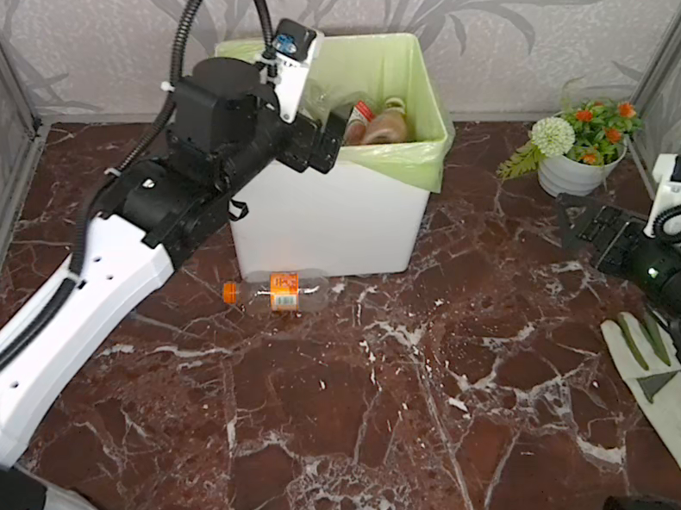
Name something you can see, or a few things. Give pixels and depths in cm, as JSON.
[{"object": "potted flower white pot", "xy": [557, 147], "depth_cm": 100.2}]
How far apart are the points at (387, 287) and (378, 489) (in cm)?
30.1
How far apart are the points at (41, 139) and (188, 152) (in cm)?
82.4
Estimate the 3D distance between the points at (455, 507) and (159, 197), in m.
0.58
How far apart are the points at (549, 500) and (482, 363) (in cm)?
18.9
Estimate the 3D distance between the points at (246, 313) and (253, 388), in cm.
11.8
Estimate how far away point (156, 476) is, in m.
0.82
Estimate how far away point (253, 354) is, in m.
0.94
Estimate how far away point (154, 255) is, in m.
0.49
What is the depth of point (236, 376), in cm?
91.0
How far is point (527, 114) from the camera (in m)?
1.29
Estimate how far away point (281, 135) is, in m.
0.63
